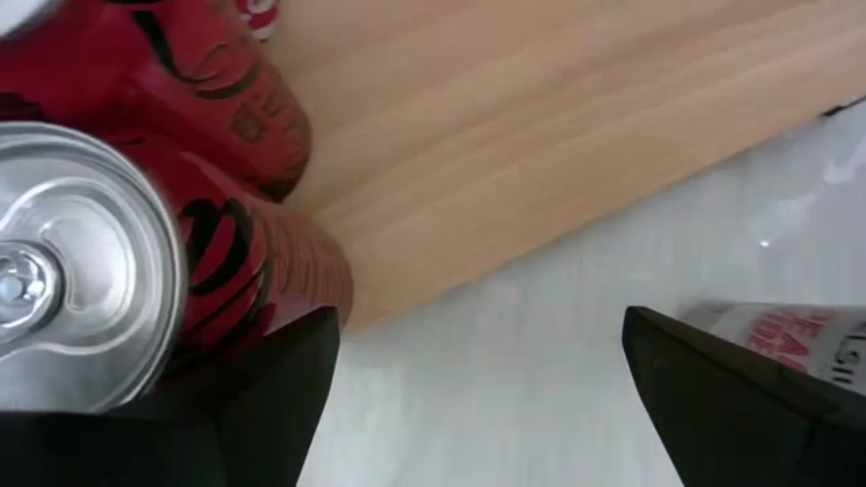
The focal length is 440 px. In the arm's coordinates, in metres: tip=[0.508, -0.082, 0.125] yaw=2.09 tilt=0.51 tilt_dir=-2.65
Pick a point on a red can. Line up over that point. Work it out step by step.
Red can: pixel (152, 66)
Spot straight below the gripper: (453, 321)
Error right in the picture: about -0.065 m
Error up in the picture: about 0.050 m
Picture right, in the arm's axes = (cos(yaw), sin(yaw)) = (cos(2.09), sin(2.09)) = (-0.496, 0.868)
Picture up, in the arm's axes = (-sin(yaw), cos(yaw)) = (-0.868, -0.496)
Move = error right * picture right + error up * picture up = -0.065 * (-0.496, 0.868) + 0.050 * (-0.868, -0.496) = (-0.011, -0.081) m
New position = tip + move = (0.508, -0.082) + (-0.011, -0.081) = (0.497, -0.163) m
Length of the move = sqrt((-0.011)^2 + (-0.081)^2) = 0.082 m
Already lined up (within 0.02 m)? 0.082 >= 0.02, so no
